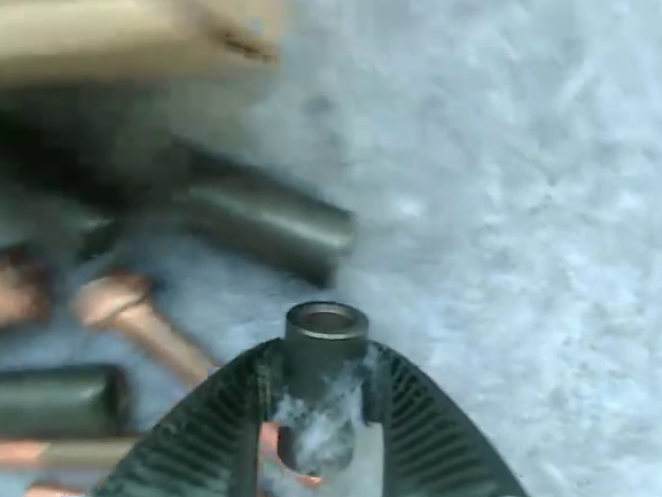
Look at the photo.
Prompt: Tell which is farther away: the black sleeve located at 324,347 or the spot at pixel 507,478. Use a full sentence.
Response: Comparing the black sleeve located at 324,347 with the spot at pixel 507,478, the object at greater depth is the black sleeve located at 324,347.

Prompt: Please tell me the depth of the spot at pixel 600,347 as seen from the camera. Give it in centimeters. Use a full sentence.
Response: Relative to the camera, the spot at pixel 600,347 sits at a depth of 11.9 cm.

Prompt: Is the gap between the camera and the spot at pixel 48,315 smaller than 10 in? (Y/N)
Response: Y

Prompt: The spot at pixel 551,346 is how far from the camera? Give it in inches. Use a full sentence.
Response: The spot at pixel 551,346 appears at a camera distance of 4.7 in.

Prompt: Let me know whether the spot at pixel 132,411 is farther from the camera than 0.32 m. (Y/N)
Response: N

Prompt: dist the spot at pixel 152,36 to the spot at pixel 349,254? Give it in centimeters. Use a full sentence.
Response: Measured point to point, the spot at pixel 152,36 and the spot at pixel 349,254 are 7.0 cm apart.

